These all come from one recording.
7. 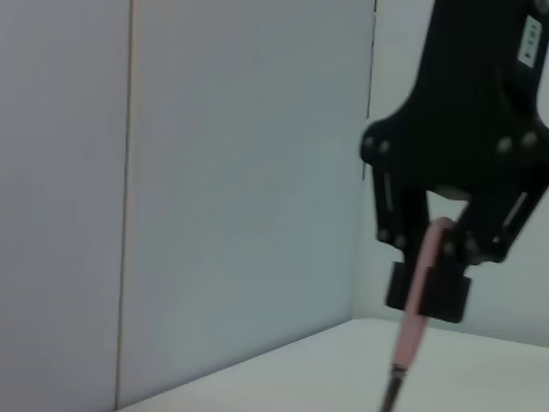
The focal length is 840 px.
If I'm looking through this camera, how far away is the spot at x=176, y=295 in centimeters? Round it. 69
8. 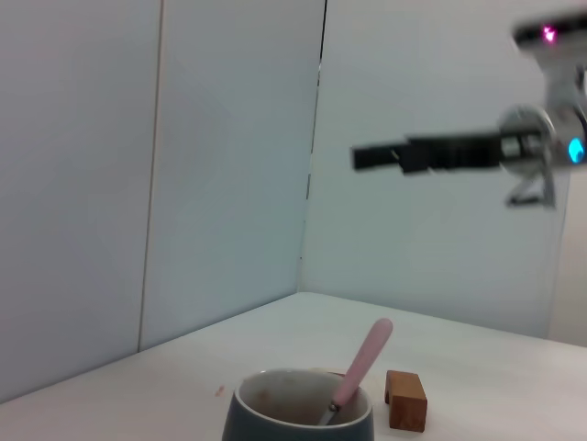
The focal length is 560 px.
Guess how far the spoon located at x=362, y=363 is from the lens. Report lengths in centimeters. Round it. 33
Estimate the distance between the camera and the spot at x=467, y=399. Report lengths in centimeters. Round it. 56
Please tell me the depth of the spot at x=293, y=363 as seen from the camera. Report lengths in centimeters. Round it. 63
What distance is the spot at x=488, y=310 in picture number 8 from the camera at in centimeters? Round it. 88
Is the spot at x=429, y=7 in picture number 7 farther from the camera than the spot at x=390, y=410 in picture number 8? yes
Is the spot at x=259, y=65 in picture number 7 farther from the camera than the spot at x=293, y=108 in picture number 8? no
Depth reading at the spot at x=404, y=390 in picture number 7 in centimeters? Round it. 71
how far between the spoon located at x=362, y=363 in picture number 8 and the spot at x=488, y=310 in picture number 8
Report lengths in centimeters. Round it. 61
